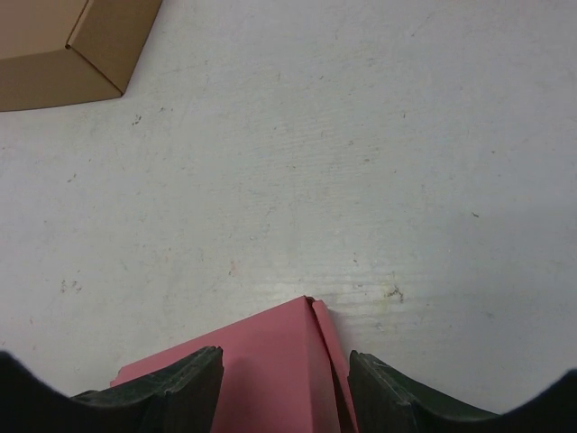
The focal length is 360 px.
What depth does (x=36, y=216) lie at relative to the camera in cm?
29.8

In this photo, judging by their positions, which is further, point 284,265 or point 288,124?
point 288,124

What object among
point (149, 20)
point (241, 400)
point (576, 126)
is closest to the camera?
point (241, 400)

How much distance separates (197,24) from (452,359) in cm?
31.6

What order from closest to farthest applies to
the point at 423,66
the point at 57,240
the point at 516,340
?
the point at 516,340
the point at 423,66
the point at 57,240

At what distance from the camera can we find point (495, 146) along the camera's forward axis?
0.626 ft

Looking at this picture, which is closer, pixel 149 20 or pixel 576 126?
pixel 576 126

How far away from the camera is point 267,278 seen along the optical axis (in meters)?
0.210

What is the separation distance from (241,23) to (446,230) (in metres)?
0.231

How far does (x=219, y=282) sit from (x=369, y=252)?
0.093 m

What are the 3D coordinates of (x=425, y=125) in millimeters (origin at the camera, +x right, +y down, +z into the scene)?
(82, -53, 208)

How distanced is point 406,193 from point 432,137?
0.037 metres

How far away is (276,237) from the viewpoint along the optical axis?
21.6cm

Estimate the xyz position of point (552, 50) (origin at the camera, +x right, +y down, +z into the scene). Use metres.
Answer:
(0.150, -0.093, 0.198)

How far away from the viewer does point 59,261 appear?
27.1 centimetres

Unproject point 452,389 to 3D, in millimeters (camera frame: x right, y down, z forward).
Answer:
(76, 80, 162)

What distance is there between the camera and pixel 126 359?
22.4cm

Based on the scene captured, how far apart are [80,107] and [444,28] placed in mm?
309

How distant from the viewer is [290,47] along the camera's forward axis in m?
0.263

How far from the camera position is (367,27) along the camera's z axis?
246 mm

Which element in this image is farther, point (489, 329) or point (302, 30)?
point (302, 30)

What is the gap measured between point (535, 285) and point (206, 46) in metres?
0.285

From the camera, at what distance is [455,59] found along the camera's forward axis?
0.216 m
